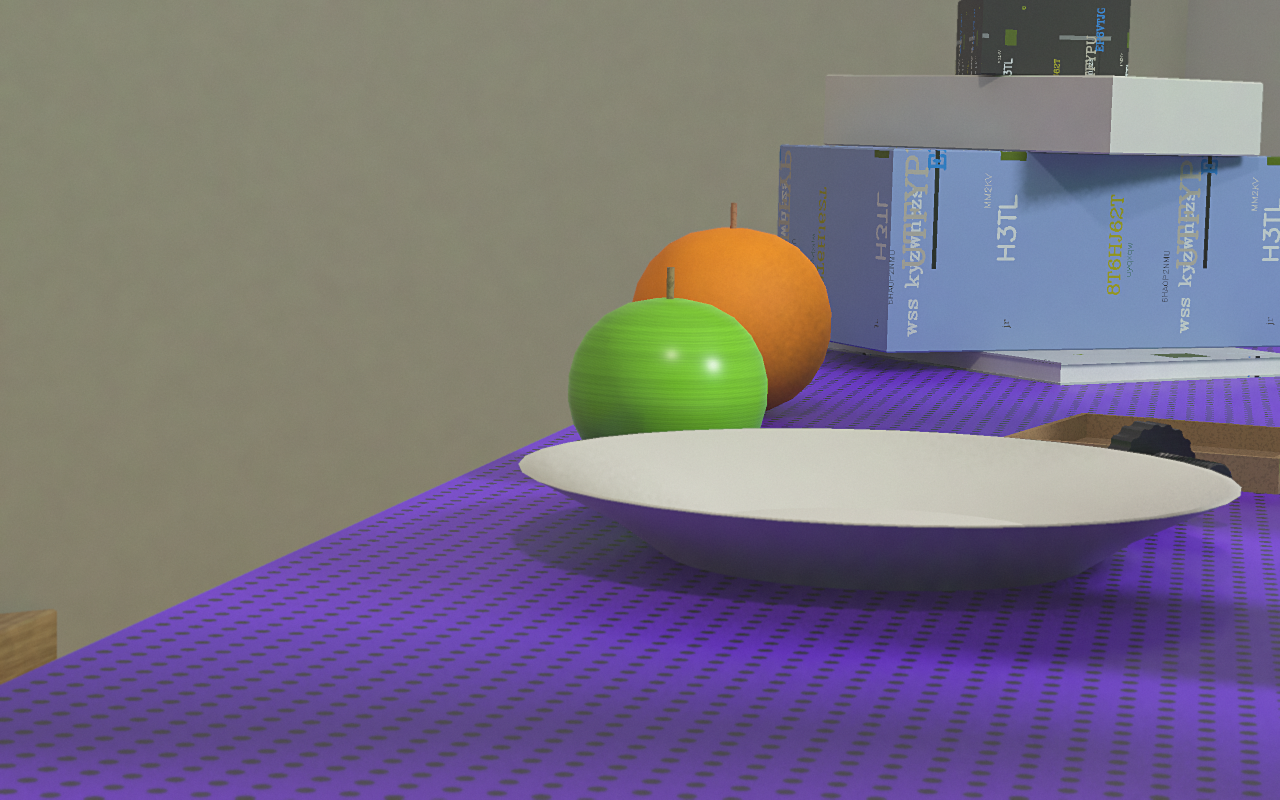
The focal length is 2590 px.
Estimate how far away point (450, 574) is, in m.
0.66
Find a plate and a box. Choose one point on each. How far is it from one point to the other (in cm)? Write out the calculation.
Plate: at (878, 495), depth ≈ 77.4 cm
Box: at (1043, 37), depth ≈ 124.4 cm
Gap in the image plane ≈ 23.7 cm
Depth gap = 124.4 - 77.4 = 47.0 cm
Total distance = √(gap in the image plane² + depth gap²) = √(23.7² + 47.0²) = 52.6 cm
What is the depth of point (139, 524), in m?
3.98
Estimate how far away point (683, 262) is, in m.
1.01
